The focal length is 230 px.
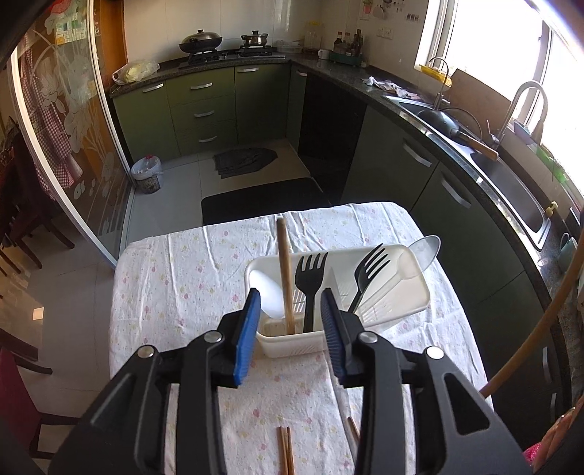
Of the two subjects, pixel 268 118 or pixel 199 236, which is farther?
pixel 268 118

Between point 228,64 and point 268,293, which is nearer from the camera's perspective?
point 268,293

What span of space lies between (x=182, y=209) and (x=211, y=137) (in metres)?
0.63

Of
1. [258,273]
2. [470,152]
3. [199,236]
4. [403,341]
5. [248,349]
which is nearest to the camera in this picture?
[248,349]

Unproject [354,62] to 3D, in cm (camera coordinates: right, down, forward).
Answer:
(46.9, -129.4, 121.0)

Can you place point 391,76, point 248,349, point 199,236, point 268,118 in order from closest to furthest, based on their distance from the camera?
point 248,349 < point 199,236 < point 391,76 < point 268,118

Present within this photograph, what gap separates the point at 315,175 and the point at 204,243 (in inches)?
47.75

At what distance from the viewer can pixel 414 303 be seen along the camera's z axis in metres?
0.16

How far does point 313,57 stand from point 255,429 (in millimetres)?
1997

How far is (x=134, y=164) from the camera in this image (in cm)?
140.4

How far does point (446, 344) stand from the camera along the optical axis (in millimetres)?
273

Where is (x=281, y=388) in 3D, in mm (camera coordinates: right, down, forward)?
(-11, 187, 239)

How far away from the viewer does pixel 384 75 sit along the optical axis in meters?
1.12

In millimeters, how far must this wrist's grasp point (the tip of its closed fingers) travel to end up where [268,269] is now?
46

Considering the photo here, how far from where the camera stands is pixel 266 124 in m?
1.63

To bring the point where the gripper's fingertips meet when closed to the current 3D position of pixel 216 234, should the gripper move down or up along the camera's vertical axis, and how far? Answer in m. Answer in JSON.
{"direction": "up", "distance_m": 0.044}

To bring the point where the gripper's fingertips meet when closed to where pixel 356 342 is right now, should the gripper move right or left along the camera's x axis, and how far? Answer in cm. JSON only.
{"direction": "right", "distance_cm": 2.5}

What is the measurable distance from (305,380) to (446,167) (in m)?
0.65

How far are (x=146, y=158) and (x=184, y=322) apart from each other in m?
1.63

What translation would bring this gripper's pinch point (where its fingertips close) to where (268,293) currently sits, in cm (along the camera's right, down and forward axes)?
(-1.6, 0.7, 4.1)

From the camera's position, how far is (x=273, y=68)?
48.43 inches

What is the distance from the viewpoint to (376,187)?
88.7cm

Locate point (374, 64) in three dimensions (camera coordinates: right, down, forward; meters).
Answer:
(0.614, -1.276, 1.178)

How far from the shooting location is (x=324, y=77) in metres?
0.93

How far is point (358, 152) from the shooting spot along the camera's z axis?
36.56 inches

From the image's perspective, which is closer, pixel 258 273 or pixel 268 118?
pixel 258 273

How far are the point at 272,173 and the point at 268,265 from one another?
1.54 metres
